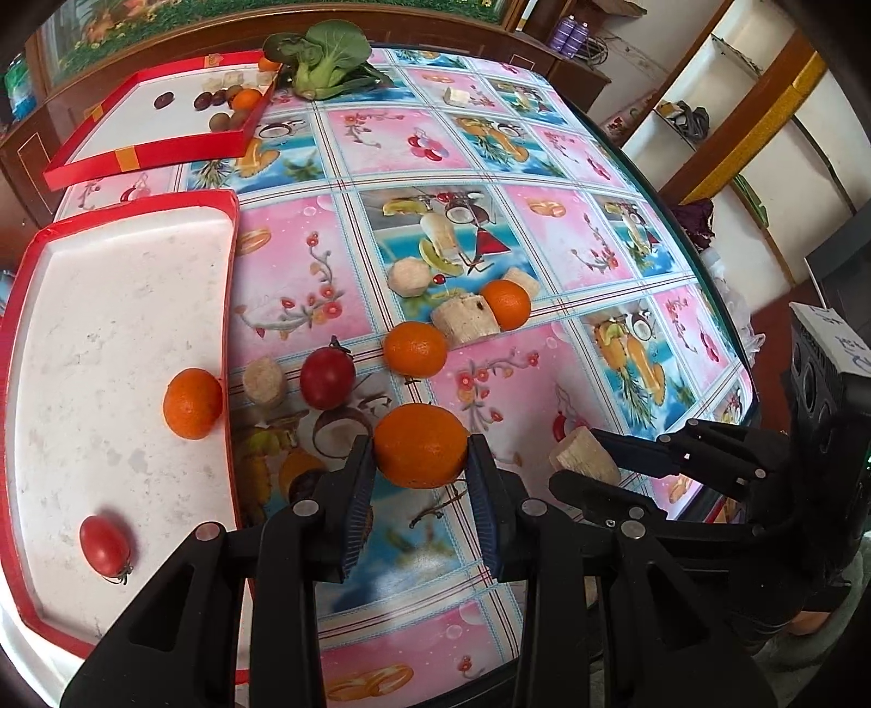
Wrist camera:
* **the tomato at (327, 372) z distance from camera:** 0.166 m
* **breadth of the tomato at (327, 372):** 0.032 m
